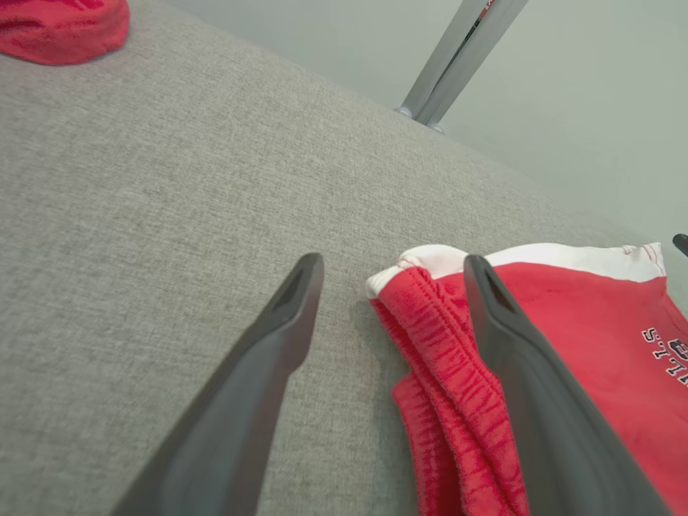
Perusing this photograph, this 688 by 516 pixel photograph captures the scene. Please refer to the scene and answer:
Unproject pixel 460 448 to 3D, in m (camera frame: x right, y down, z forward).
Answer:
(0.038, 0.062, 0.111)

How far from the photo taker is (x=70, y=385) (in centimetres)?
10.4

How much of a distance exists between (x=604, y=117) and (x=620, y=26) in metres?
0.150

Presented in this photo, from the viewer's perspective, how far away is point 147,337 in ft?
0.385

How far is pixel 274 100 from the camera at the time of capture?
218 millimetres

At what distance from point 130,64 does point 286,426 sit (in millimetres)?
193

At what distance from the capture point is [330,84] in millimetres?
266

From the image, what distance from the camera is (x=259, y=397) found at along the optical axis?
67 millimetres

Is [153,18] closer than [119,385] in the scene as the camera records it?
No

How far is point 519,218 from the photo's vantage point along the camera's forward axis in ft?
0.851

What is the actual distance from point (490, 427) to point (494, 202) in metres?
0.190

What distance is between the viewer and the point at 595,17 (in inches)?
17.18

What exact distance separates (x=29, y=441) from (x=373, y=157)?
20.0 cm

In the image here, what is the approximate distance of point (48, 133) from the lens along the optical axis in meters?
0.144

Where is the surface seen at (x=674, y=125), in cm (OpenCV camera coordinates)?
(58.5, -23.5, 53.7)

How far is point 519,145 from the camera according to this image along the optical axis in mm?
608

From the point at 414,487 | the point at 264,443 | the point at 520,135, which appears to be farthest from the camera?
the point at 520,135

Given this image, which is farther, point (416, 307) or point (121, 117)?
point (121, 117)

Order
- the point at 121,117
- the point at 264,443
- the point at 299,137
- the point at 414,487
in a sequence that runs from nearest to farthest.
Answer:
1. the point at 264,443
2. the point at 414,487
3. the point at 121,117
4. the point at 299,137

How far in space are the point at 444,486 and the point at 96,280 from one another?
0.437 ft

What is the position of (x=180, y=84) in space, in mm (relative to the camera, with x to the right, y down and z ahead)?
(-87, -93, 192)

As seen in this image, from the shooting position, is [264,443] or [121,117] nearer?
[264,443]

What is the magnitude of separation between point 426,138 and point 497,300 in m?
0.228
